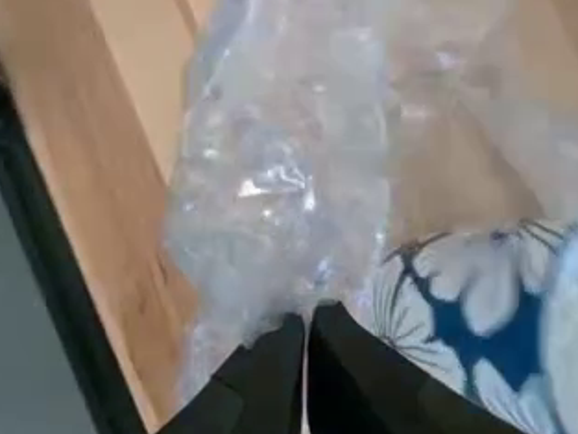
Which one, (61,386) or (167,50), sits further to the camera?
(61,386)

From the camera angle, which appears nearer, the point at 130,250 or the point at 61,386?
the point at 130,250

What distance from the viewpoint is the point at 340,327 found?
0.091 meters

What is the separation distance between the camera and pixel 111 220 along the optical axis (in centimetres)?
27.3

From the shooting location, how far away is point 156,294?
271mm

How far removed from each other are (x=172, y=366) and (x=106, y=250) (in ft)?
0.200

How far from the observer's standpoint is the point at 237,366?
0.076 metres

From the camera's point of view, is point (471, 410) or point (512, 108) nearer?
point (471, 410)

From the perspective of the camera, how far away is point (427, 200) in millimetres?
297

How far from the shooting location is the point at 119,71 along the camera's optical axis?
0.283m

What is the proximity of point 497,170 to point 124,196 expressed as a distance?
0.182m

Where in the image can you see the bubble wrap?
(263, 270)

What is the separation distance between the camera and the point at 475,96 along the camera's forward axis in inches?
12.10

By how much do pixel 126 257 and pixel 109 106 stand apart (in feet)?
0.237

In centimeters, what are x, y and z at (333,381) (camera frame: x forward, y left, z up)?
(8.2, -0.6, -2.2)

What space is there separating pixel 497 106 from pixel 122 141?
18.6 cm

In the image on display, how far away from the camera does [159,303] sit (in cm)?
27.1

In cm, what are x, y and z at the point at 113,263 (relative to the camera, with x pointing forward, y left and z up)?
(27.0, 8.1, -2.1)
